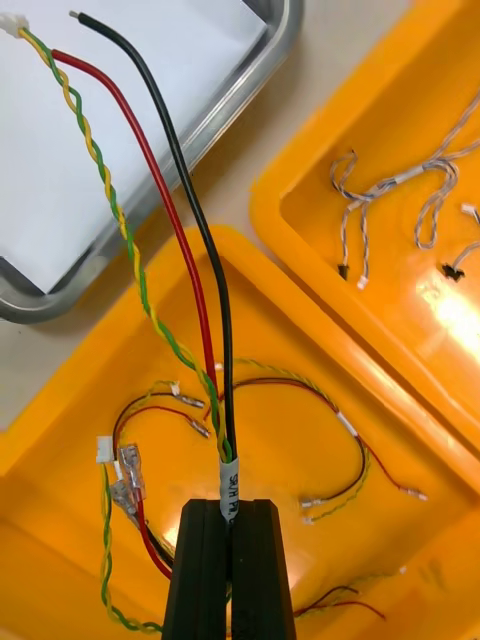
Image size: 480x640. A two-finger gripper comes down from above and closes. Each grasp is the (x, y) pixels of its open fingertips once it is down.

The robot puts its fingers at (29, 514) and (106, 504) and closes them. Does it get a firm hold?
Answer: No

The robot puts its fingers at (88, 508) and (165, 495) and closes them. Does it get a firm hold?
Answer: Yes

